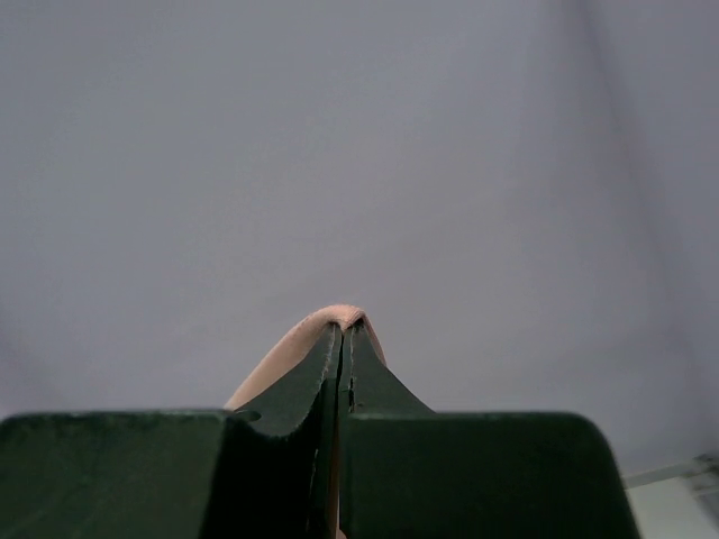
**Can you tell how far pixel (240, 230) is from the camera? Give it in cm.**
Close to 70.9cm.

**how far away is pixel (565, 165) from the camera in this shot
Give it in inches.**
It's roughly 25.0in from the lens.

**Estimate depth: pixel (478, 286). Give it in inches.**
28.2in from the camera.

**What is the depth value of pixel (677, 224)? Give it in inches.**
I'd estimate 22.5in.

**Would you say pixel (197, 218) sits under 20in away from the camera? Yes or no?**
No

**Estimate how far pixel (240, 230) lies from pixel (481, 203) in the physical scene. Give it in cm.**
My estimate is 37.6cm.

